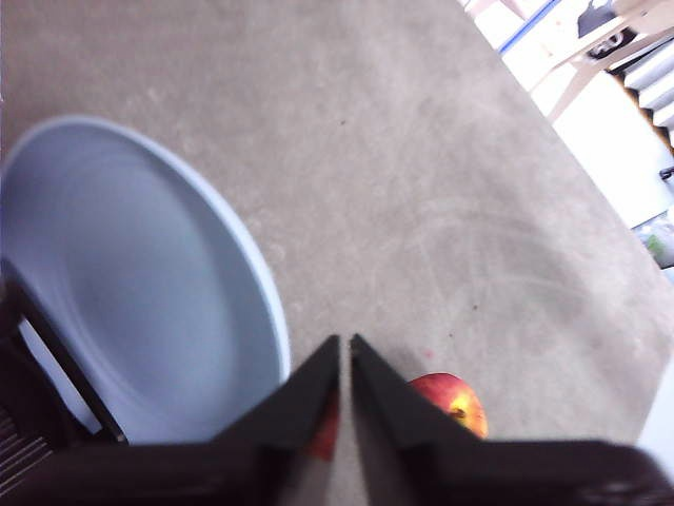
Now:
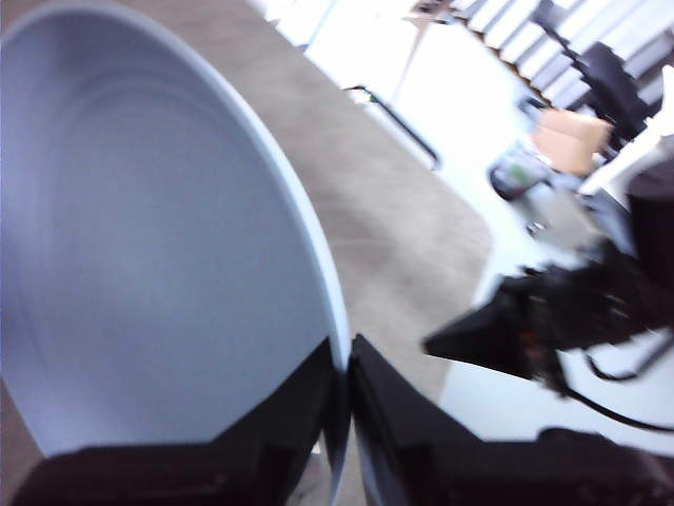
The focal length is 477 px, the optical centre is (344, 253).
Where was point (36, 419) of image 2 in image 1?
hidden
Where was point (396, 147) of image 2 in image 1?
[594, 190]
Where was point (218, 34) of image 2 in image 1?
[441, 37]
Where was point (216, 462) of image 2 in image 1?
on the gripper
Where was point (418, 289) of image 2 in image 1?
[606, 354]
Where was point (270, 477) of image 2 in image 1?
on the gripper
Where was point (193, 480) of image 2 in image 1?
on the gripper
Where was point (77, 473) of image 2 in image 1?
on the gripper
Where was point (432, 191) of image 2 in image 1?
[626, 247]
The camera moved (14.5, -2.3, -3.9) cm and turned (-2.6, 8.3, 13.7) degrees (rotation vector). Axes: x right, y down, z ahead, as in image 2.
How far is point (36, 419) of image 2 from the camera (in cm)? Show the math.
Match in image 1: hidden, so can't triangulate
Depth: about 20.3 cm
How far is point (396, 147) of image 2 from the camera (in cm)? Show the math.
Match in image 1: (594, 190)
Lens distortion: small
Corrected for the turn = (594, 190) rotated by (2.6, -8.3, -13.7) degrees = (491, 126)
Disparity in x = 491 - 396 = 95 px
Pixels from centre = 491 - 344 = 147 px
Depth = (focal length * move right - pixels from centre * move ahead) / disparity = (477 * 14.5 - 147 * (-3.9)) / 95 = (6916.5 - (-573.3)) / 95 = 7489.8 / 95 = 78.8 cm
